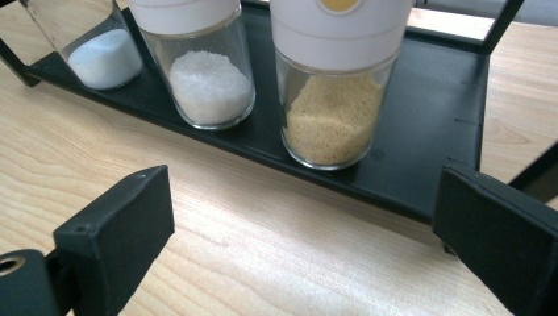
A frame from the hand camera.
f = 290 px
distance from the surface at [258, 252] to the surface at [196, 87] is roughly 107 millimetres
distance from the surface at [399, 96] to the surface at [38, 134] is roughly 298 millimetres
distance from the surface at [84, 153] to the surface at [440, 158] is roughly 261 millimetres
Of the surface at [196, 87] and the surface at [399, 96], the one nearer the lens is the surface at [196, 87].
